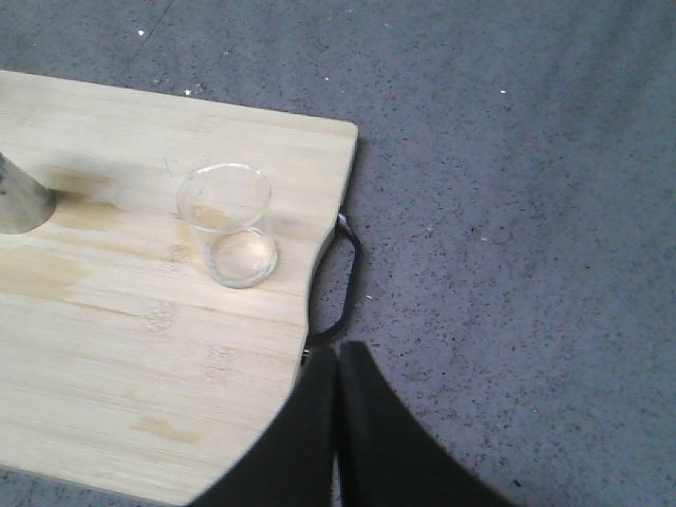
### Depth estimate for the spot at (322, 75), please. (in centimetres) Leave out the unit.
46.1

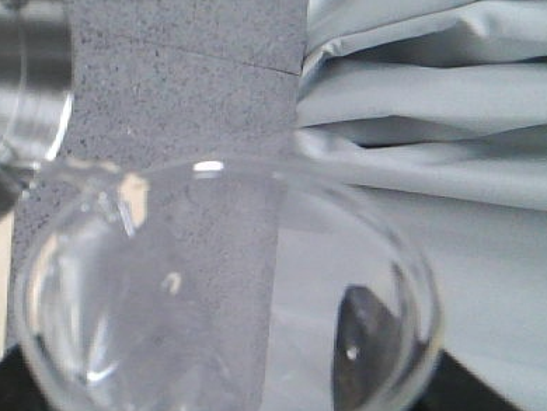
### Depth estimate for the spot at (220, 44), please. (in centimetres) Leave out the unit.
44.6

